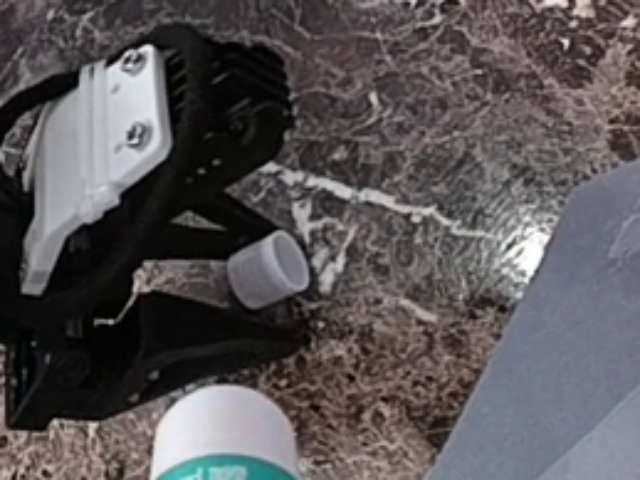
Guess how far the spot at [347, 315] is from the lens.
Somewhere near 310mm.
Camera distance of the spot at [112, 194]?
Around 213mm.
distance from the spot at [179, 233] to the spot at [112, 194]?
Just about 107mm.
Which is closest to the camera between the spot at [599, 389] and the spot at [446, 16]?
The nearer one is the spot at [599, 389].
distance the spot at [446, 16] and the spot at [347, 315]
127mm
